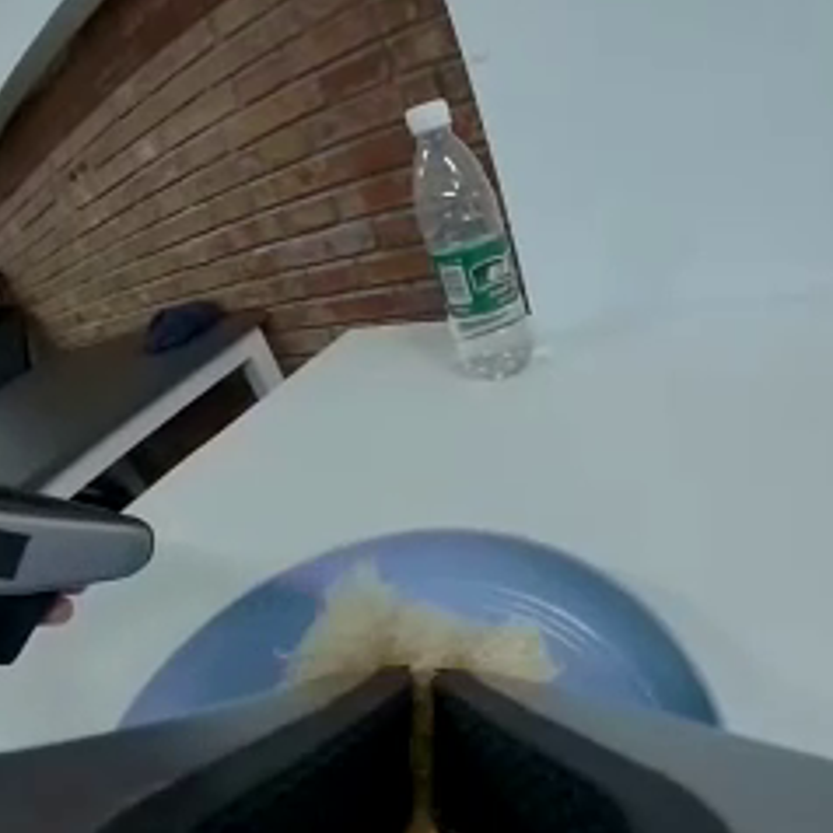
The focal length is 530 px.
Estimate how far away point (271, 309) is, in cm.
102.8
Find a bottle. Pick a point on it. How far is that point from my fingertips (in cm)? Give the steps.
Where the fingertips would meet: pixel (396, 657), depth ≈ 10.7 cm
Bottle: pixel (453, 204), depth ≈ 38.7 cm
Forward = object depth − fingertip depth = 38.7 − 10.7 = 28.0 cm
Right of the fingertips ≈ 2.6 cm
Down from the fingertips ≈ -20.9 cm
Distance = √(forward² + right² + down²) = √(28.0² + 2.6² + (-20.9)²) = 35.0 cm
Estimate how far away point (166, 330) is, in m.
1.008
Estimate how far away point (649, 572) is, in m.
0.240
